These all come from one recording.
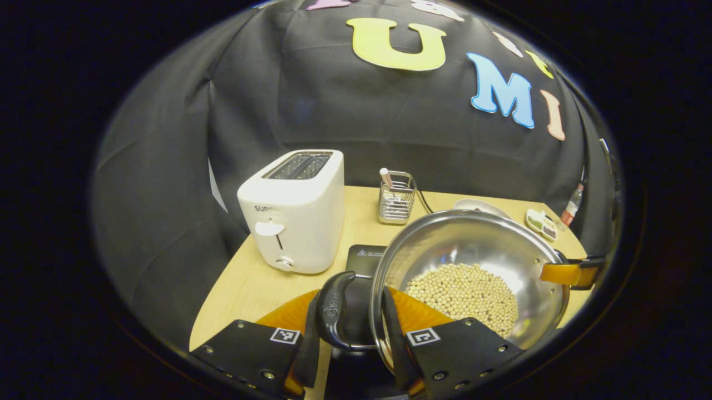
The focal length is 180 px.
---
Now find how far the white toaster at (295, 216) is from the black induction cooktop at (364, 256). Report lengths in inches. They're about 5.1 in apart.
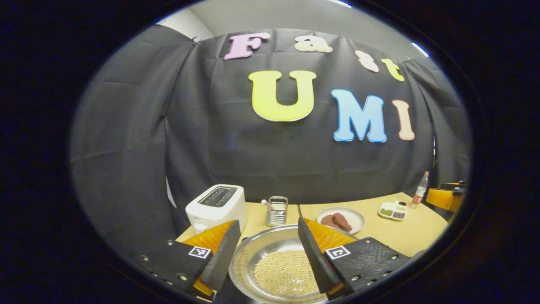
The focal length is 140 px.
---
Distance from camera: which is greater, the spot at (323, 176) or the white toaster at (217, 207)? My answer is the spot at (323, 176).
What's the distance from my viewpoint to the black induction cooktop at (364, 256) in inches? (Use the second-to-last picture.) About 10.3 in from the camera.
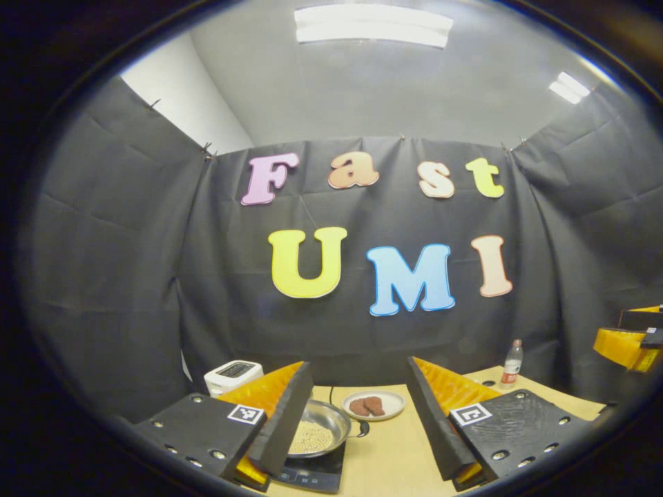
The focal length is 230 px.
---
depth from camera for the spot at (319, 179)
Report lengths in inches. That's 43.4 in.
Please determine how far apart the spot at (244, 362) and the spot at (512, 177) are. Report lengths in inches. About 68.0 in, straight-line.
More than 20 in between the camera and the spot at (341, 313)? Yes.
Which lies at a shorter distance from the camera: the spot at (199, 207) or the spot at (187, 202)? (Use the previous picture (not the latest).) Looks like the spot at (199, 207).
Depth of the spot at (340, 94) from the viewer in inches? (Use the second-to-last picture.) 23.5 in or so.
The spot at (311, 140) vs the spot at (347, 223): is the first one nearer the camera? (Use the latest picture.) No.
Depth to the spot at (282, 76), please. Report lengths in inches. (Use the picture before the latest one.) The camera is 24.1 in from the spot at (282, 76).
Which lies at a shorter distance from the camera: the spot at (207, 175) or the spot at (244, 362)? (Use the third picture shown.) The spot at (244, 362) sits closer.
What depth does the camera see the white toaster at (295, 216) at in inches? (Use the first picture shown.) 7.8 in or so.
